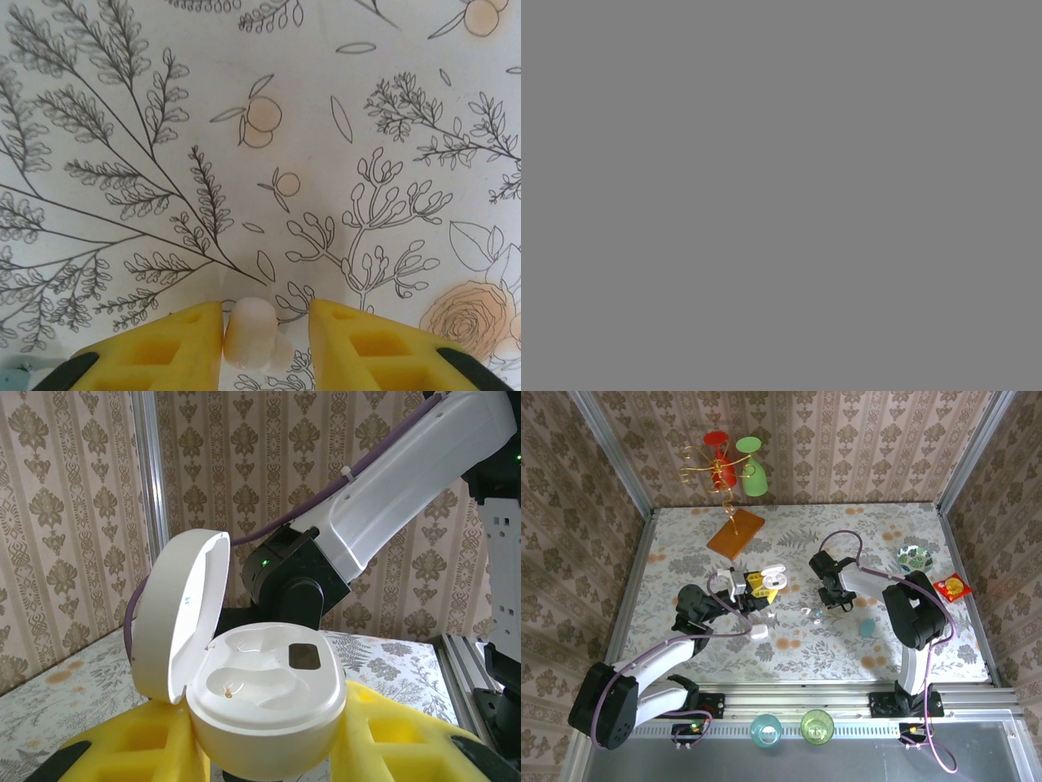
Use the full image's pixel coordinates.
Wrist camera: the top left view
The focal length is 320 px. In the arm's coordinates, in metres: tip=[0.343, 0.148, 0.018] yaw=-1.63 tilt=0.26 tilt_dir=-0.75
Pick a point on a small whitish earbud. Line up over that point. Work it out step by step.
Small whitish earbud: at (250, 332)
Where the gripper would land: (266, 316)
Gap right in the picture ~ -0.006 m
Gap up in the picture ~ -0.002 m
Picture right, in the arm's axes = (cos(yaw), sin(yaw)) = (cos(-1.63), sin(-1.63)) = (-0.059, -0.998)
Picture up, in the arm's axes = (-sin(yaw), cos(yaw)) = (0.998, -0.059)
Move = gap right * picture right + gap up * picture up = -0.006 * (-0.059, -0.998) + (-0.002) * (0.998, -0.059) = (-0.002, 0.006) m
Target = tip + move = (0.343, 0.148) + (-0.002, 0.006) = (0.341, 0.154) m
Length of the move = sqrt((-0.002)**2 + 0.006**2) = 0.006 m
Already lined up (within 0.02 m)? 0.006 < 0.02, so yes
